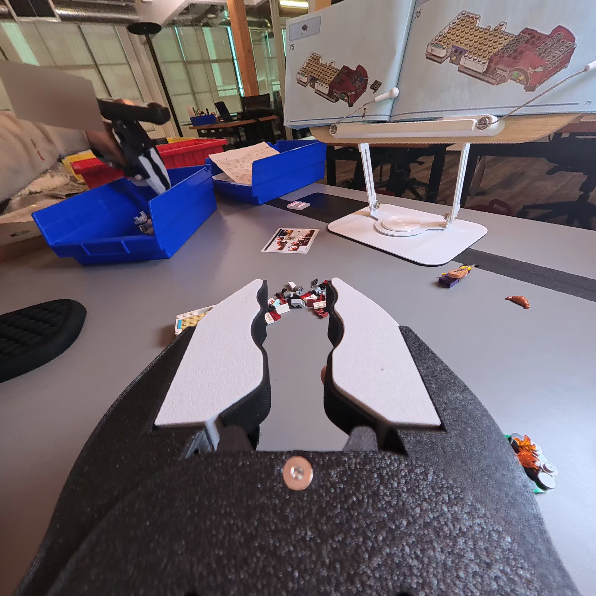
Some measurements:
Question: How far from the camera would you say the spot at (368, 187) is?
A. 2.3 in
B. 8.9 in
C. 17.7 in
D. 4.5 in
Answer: C.

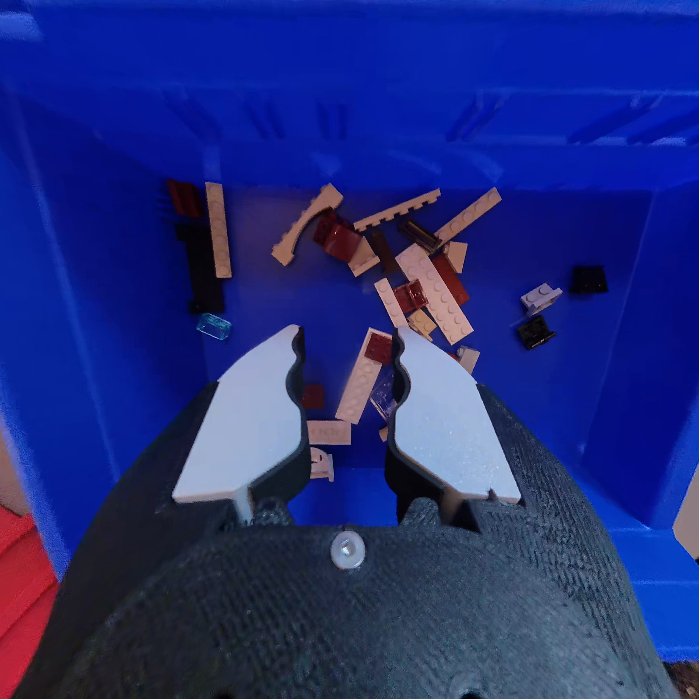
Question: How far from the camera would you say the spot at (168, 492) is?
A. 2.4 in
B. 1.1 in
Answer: A.

